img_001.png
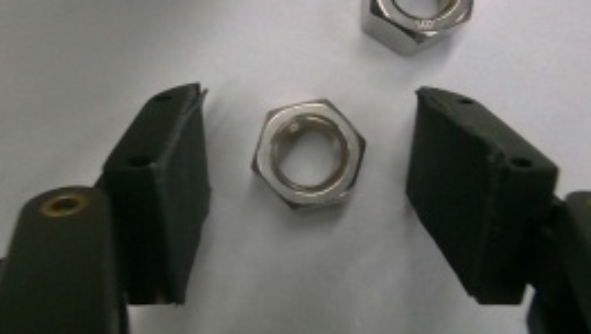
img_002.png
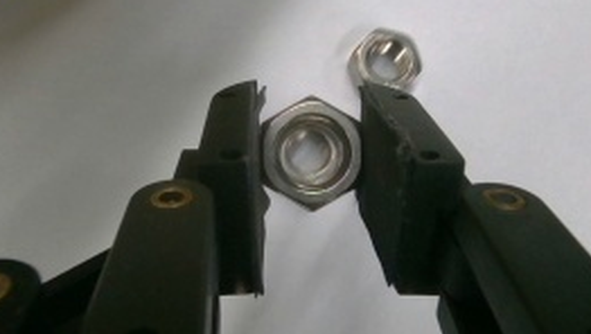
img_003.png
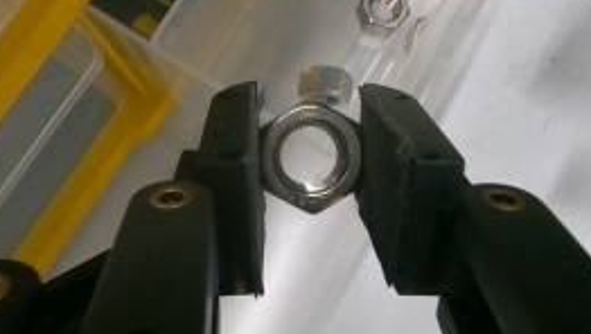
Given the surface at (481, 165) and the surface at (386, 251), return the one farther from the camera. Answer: The surface at (481, 165)
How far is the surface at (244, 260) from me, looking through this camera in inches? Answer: 3.6 inches
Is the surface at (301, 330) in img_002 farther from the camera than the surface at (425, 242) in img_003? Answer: Yes
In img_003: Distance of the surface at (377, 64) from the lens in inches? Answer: 10.1 inches
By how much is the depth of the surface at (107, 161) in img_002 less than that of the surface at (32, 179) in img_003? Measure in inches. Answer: 1.3 inches
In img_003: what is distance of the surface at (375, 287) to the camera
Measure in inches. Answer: 9.4 inches
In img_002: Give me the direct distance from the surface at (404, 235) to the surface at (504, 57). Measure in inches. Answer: 4.7 inches
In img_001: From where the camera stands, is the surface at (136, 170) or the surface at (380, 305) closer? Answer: The surface at (136, 170)
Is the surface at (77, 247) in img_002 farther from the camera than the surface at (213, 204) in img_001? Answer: Yes
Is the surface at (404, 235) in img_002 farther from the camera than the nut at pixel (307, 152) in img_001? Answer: No
